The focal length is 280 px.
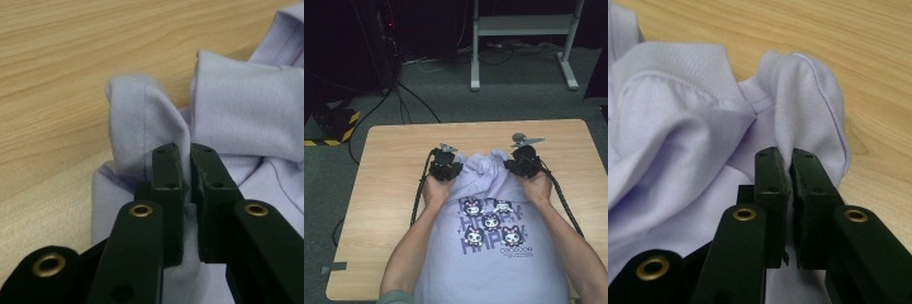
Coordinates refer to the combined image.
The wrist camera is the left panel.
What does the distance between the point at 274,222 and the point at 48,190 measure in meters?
0.11

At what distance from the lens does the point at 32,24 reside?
0.636 feet

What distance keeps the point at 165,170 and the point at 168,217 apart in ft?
0.05

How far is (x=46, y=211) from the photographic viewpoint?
0.436ft

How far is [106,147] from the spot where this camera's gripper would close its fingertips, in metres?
0.05

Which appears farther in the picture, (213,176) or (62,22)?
(62,22)

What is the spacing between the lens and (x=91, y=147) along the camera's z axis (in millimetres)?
152

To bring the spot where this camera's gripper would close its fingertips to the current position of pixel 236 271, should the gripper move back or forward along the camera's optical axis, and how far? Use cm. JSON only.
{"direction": "back", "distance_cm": 4.3}

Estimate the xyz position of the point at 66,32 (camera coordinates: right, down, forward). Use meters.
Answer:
(-0.060, -0.084, 0.194)

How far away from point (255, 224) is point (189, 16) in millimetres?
197

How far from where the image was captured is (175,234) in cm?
7.7

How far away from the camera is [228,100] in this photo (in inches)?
5.19

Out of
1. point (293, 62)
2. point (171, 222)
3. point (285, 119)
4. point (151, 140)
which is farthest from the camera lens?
point (293, 62)

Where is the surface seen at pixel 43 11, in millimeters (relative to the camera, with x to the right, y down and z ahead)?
(-79, -103, 201)

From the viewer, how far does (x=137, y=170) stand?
10.7 cm

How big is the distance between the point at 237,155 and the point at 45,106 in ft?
0.37

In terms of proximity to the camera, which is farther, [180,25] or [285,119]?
[180,25]

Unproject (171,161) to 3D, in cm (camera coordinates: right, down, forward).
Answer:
(0.7, 0.3, 9.2)

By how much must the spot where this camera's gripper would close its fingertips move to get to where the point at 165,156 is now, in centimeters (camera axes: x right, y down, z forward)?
(-0.6, -0.6, -1.9)

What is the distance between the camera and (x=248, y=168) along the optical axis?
0.497 ft

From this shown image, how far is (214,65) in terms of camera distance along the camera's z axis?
0.15 meters

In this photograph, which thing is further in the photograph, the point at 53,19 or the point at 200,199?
the point at 53,19

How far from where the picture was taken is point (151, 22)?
20.9 cm

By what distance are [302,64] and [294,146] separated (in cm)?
5.9

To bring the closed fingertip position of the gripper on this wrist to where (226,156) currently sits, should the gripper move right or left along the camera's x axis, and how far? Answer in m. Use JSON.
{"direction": "right", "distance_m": 0.029}

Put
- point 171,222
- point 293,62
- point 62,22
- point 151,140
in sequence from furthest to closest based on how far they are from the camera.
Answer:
1. point 62,22
2. point 293,62
3. point 151,140
4. point 171,222

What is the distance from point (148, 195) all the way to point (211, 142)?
63 millimetres
